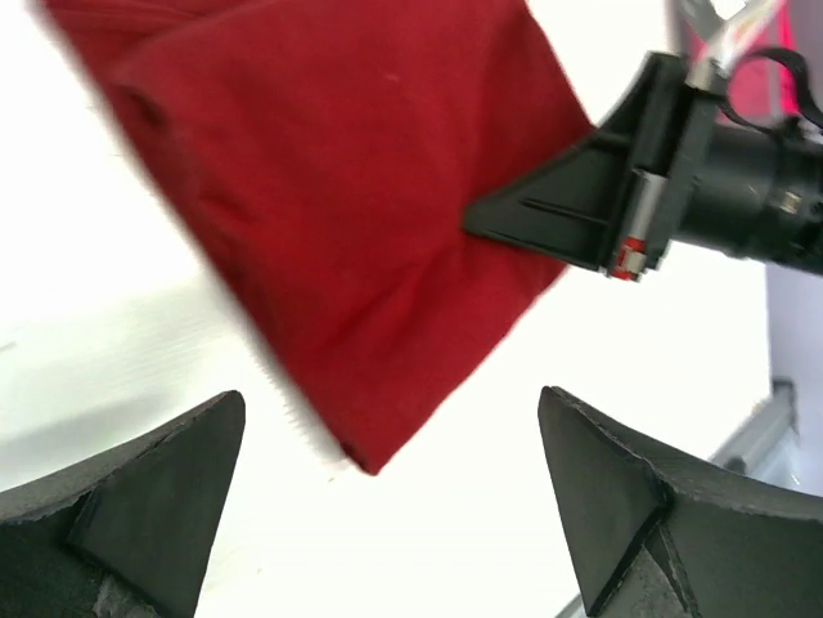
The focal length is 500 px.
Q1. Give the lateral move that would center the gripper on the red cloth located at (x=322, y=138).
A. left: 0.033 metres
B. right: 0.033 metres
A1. A

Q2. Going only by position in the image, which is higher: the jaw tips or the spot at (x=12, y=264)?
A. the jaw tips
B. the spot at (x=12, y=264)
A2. B

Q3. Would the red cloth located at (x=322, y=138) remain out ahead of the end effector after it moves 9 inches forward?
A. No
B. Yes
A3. A

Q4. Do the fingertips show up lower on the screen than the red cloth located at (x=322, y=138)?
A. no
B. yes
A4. B

